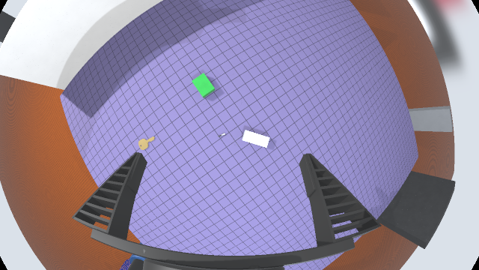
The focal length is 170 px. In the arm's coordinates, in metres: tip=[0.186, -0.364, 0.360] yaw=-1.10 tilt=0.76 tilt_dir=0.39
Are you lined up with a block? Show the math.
Block: pixel (255, 139)
Going straight down, the gripper lands at: (221, 136)
Gap right in the image ≈ 0.079 m
Gap up in the image ≈ -0.005 m
Image right, in the arm's axes = (cos(yaw), sin(yaw)) = (cos(-1.10), sin(-1.10)) = (0.454, -0.891)
Image up, in the arm's axes = (-sin(yaw), cos(yaw)) = (0.891, 0.454)
Move = gap right × image right + gap up × image up = 0.079 × (0.454, -0.891) + (-0.005) × (0.891, 0.454) = (0.031, -0.073) m
Target = tip + move = (0.186, -0.364) + (0.031, -0.073) = (0.217, -0.437) m
Length of the move = √(0.031² + (-0.073)²) = 0.079 m
Lined up (within 0.02 m)? 0.079 ≥ 0.02, so no
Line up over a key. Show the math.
Key: pixel (144, 142)
Going straight down, the gripper lands at: (221, 136)
Gap right in the image ≈ -0.198 m
Gap up in the image ≈ -0.016 m
Image right, in the arm's axes = (cos(yaw), sin(yaw)) = (cos(-1.10), sin(-1.10)) = (0.454, -0.891)
Image up, in the arm's axes = (-sin(yaw), cos(yaw)) = (0.891, 0.454)
Move = gap right × image right + gap up × image up = -0.198 × (0.454, -0.891) + (-0.016) × (0.891, 0.454) = (-0.104, 0.169) m
Target = tip + move = (0.186, -0.364) + (-0.104, 0.169) = (0.082, -0.195) m
Length of the move = √((-0.104)² + 0.169²) = 0.198 m
Already lined up (within 0.02 m)? 0.198 ≥ 0.02, so no
